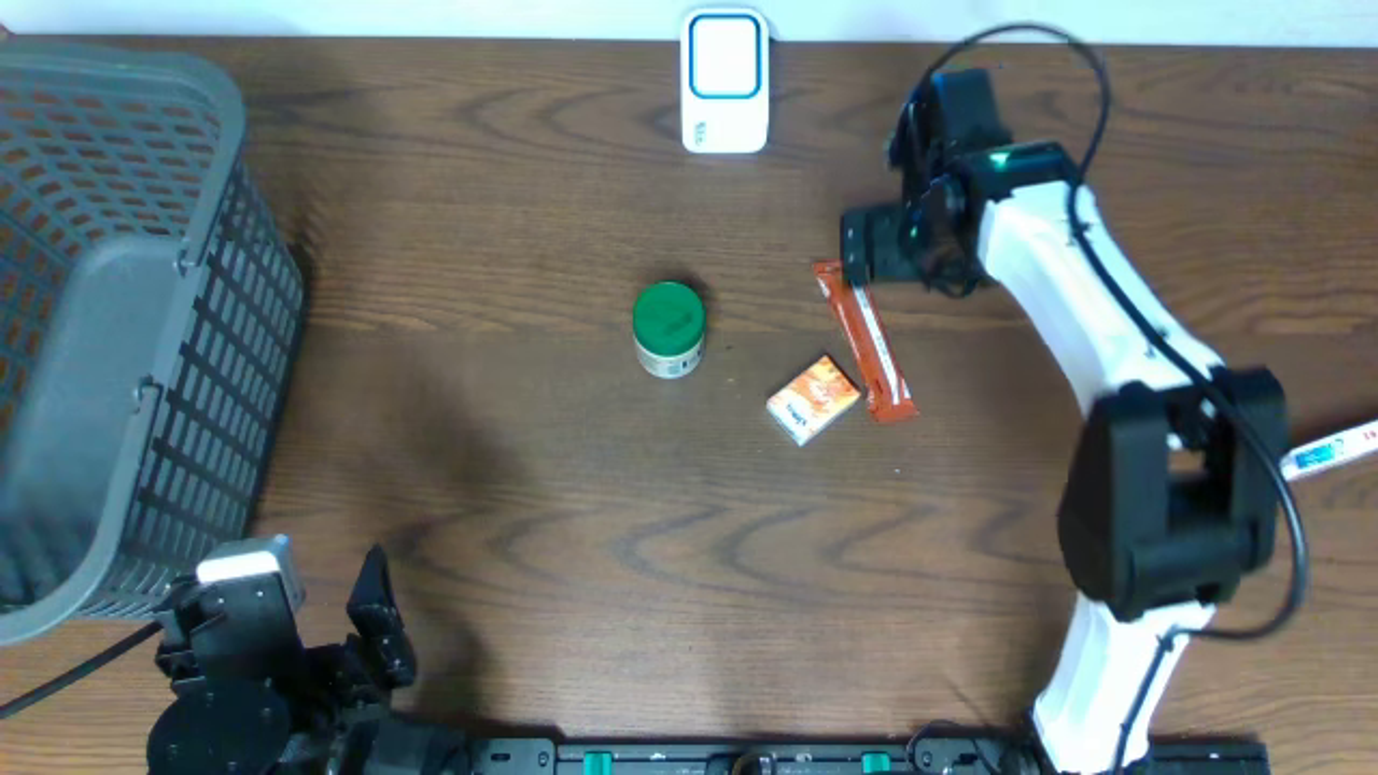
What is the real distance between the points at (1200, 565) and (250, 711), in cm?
46.9
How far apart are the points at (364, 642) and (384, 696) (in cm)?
4.2
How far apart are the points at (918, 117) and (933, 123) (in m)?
0.01
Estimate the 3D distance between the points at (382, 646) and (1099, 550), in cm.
39.8
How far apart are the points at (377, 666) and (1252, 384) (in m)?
0.50
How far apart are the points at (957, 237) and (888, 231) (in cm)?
14.6
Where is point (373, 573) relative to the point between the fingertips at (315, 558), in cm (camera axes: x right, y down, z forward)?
5.0, 0.2, -4.1
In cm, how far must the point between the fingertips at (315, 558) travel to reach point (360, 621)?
8.7
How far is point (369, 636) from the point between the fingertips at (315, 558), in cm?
9.0
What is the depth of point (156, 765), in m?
0.41
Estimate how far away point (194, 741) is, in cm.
41.9
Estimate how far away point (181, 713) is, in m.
0.43
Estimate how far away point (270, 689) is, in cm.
44.2
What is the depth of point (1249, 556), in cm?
51.4
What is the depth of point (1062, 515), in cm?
55.6
